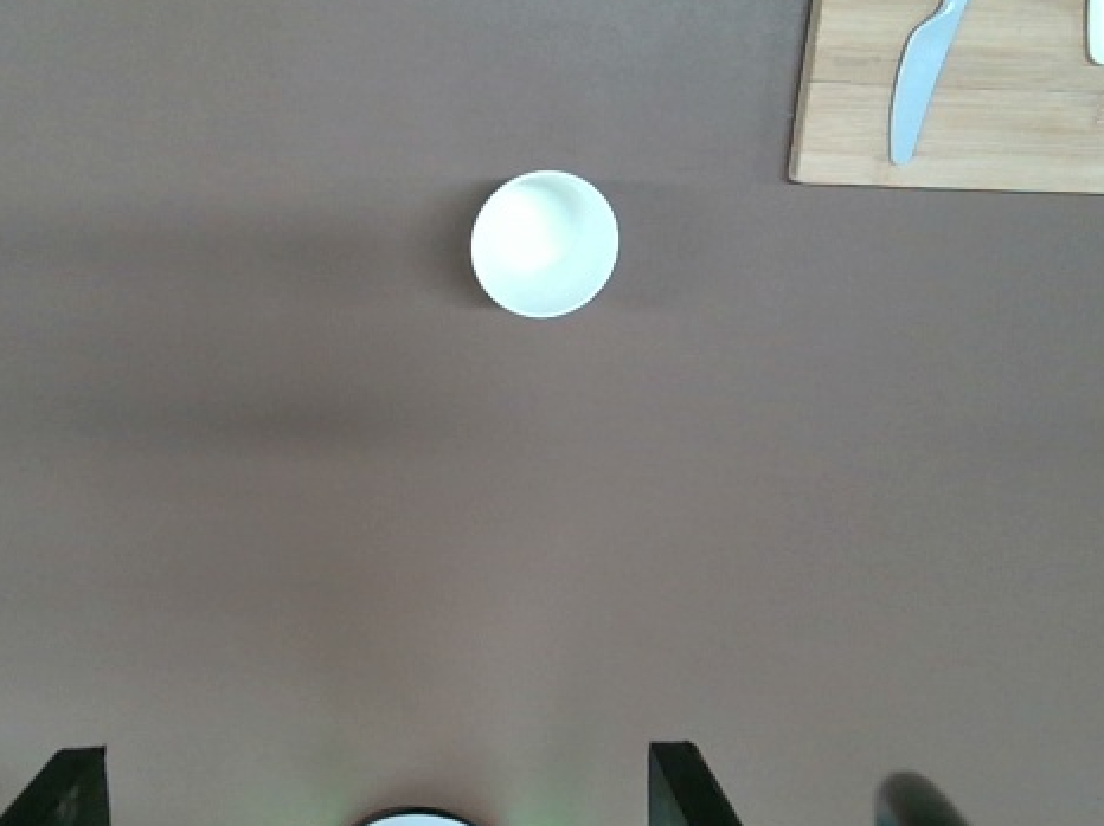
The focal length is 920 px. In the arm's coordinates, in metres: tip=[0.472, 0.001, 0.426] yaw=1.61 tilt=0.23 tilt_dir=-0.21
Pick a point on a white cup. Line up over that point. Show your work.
White cup: pixel (546, 230)
Going straight down, the gripper lands at: (453, 292)
Offset right in the image ≈ 0.056 m
Offset up in the image ≈ 0.040 m
Image right, in the arm's axes = (cos(yaw), sin(yaw)) = (cos(1.61), sin(1.61)) = (-0.039, 0.999)
Image up, in the arm's axes = (-sin(yaw), cos(yaw)) = (-0.999, -0.039)
Move = offset right × image right + offset up × image up = 0.056 × (-0.039, 0.999) + 0.040 × (-0.999, -0.039) = (-0.042, 0.054) m
Target = tip + move = (0.472, 0.001) + (-0.042, 0.054) = (0.430, 0.055) m
Length of the move = √((-0.042)² + 0.054²) = 0.068 m
Lined up to begin with (within 0.02 m)? 0.068 ≥ 0.02, so no
